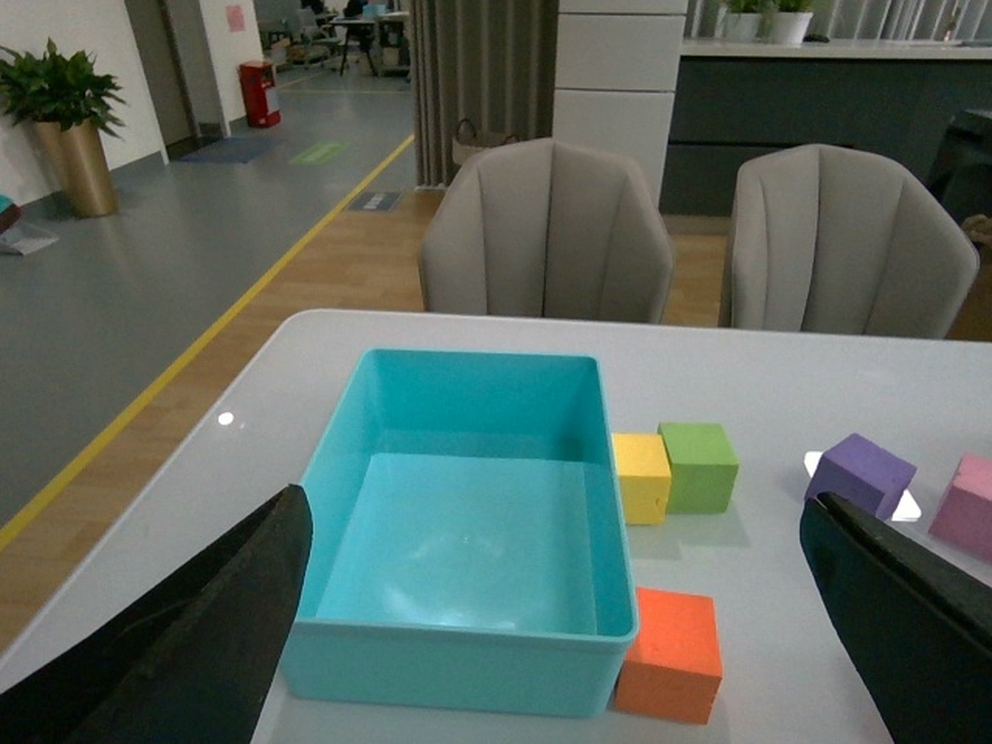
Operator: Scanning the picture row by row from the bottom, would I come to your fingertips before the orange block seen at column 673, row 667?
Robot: no
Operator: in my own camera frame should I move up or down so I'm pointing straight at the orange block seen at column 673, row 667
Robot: down
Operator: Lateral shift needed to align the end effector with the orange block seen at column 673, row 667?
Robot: right 4.0 inches
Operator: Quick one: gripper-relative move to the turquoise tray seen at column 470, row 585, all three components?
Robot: left 1.1 inches, down 12.9 inches and forward 10.9 inches
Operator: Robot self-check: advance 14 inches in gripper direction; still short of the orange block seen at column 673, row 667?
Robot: no
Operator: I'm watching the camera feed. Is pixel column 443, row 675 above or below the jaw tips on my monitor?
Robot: below
